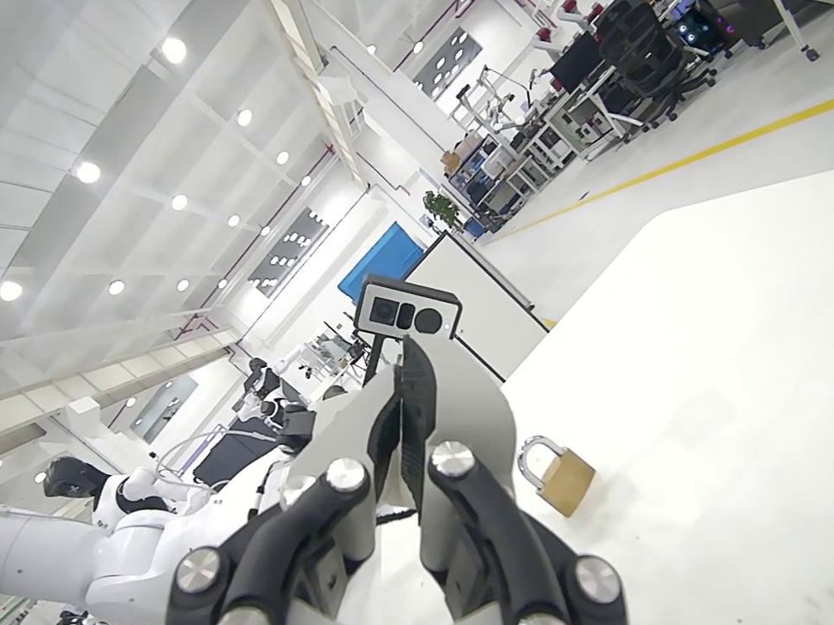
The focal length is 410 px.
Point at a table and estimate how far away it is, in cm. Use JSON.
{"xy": [733, 309], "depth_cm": 31.1}
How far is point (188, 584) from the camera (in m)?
0.07
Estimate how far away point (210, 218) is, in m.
5.12
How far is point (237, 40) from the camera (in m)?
3.56
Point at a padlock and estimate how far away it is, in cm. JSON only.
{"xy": [565, 480], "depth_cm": 31.5}
